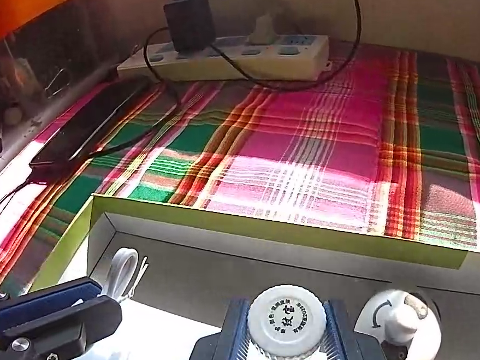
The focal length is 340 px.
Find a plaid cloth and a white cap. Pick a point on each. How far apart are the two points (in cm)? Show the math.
Plaid cloth: at (414, 145), depth ≈ 23.2 cm
White cap: at (286, 317), depth ≈ 11.0 cm
Offset in the image plane ≈ 13.3 cm
Depth offset = 23.2 − 11.0 = 12.2 cm
Distance = √(offset in the image plane² + depth offset²) = √(13.3² + 12.2²) = 18.0 cm
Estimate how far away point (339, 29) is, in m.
0.366
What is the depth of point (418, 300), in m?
0.132
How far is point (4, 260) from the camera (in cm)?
20.3
